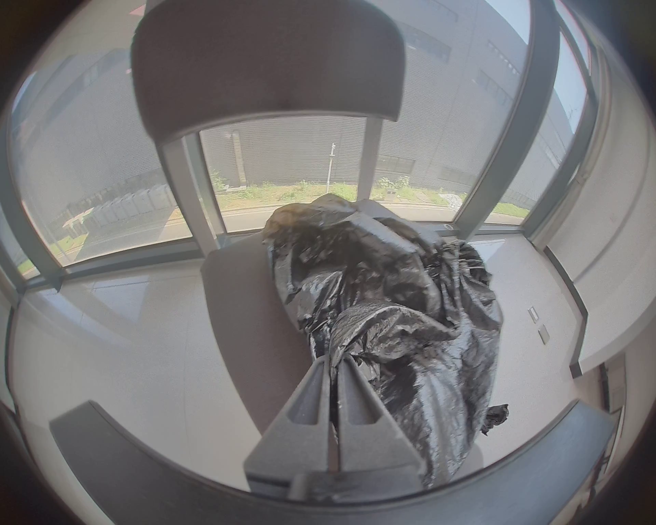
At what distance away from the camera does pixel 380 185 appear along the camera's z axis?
0.776m

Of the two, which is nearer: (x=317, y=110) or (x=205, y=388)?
(x=317, y=110)

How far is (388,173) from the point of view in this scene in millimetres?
727

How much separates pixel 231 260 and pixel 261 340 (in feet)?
0.400

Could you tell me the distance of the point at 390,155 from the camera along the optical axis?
658mm

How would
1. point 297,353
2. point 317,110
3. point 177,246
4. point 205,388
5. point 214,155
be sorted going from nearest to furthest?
point 297,353
point 317,110
point 205,388
point 214,155
point 177,246

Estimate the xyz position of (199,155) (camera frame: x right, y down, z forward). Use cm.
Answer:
(-43.4, -36.3, 45.4)

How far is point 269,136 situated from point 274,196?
0.242 meters

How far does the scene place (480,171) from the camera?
0.790 m

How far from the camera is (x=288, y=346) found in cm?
16.7

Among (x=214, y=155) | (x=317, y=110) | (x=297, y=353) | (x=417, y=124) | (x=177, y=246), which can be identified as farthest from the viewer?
(x=177, y=246)

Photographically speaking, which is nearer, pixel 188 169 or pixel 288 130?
pixel 188 169

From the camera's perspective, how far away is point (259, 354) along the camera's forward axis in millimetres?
158

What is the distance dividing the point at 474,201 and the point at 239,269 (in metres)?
1.316

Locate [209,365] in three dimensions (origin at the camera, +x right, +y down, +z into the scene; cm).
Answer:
(-40.1, 34.4, 47.4)

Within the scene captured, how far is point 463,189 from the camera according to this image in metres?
0.884

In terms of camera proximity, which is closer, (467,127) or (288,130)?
(288,130)

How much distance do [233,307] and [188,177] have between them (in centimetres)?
17.1

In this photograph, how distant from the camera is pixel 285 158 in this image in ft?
1.900

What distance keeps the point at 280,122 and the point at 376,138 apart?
364mm

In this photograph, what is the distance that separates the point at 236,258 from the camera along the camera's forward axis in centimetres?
23.1

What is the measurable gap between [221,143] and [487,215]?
4.649ft

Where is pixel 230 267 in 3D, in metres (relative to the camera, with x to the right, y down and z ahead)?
(-0.133, 0.005, 0.220)
